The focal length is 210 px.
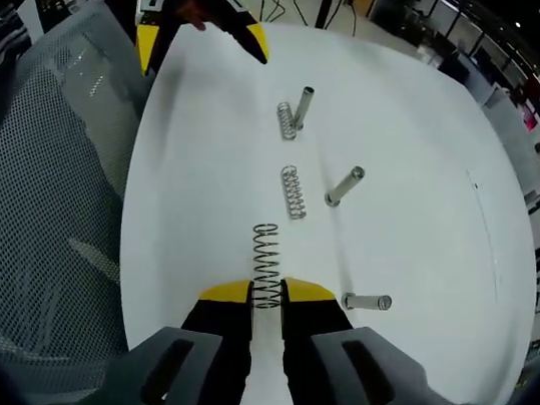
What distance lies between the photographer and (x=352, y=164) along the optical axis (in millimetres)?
237

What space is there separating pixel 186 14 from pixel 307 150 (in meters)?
0.228

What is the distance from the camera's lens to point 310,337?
59 mm

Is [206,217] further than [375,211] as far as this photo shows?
No

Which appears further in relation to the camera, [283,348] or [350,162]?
[350,162]

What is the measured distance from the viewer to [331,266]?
18.7 cm

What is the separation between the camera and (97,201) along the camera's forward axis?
0.562 ft

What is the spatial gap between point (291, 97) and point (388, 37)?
4.717 m

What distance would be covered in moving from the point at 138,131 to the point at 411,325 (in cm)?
39.4

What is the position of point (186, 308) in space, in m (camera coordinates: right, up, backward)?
(-0.068, -0.091, -0.154)

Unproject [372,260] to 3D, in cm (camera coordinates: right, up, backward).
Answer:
(10.5, -6.0, -19.5)

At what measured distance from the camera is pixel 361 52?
394 millimetres

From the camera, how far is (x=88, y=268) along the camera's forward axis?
146 millimetres

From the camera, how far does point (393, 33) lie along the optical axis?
2900 mm

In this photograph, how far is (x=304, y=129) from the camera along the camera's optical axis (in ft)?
0.810

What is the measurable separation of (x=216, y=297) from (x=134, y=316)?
12.3 centimetres

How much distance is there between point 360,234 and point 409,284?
9.0 cm

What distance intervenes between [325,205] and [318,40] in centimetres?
41.4

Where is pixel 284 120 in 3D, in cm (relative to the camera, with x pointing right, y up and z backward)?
(1.8, 9.8, -24.2)

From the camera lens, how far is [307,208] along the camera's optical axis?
206 millimetres

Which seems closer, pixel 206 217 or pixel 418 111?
pixel 206 217

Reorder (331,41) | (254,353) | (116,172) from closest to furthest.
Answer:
(254,353)
(116,172)
(331,41)

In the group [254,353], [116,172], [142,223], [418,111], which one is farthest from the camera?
[418,111]
